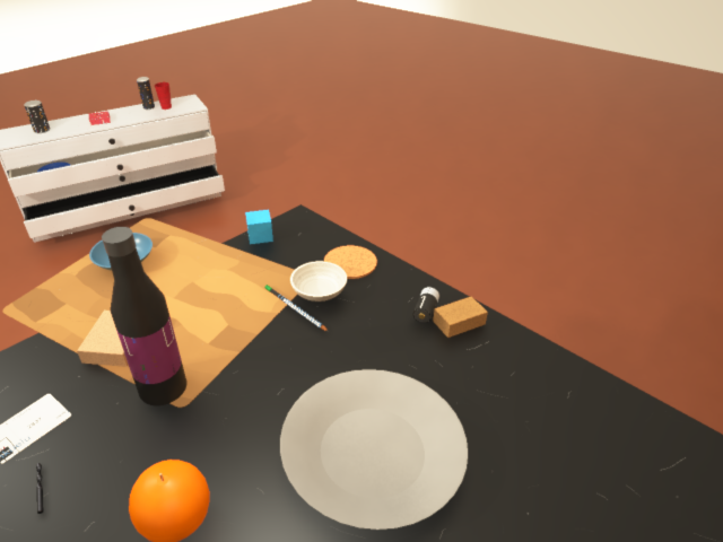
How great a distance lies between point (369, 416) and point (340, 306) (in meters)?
0.204

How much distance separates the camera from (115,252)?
548 millimetres

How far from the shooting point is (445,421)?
2.101 feet

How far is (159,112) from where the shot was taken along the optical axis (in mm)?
2447

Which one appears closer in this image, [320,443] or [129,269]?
[129,269]

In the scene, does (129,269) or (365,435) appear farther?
(365,435)

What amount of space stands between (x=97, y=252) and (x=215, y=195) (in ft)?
6.166

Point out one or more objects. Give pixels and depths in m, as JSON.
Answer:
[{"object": "block", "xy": [259, 226], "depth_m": 0.930}, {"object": "battery", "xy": [426, 305], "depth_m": 0.789}, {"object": "coaster", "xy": [353, 261], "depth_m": 0.905}, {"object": "plate", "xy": [373, 449], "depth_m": 0.625}]

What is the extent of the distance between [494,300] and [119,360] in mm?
1647

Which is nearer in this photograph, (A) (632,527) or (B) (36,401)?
(A) (632,527)

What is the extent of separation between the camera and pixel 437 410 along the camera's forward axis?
0.653 m

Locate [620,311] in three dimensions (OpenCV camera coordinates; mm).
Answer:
(940, 146, 2112)

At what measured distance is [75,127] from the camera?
7.606ft

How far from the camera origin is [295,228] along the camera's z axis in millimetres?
987

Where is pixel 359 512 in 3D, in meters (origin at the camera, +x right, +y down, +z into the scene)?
(-0.002, 0.239, 0.556)

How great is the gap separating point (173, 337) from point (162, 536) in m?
0.219

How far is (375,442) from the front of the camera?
0.633m

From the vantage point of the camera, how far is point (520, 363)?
0.741 metres
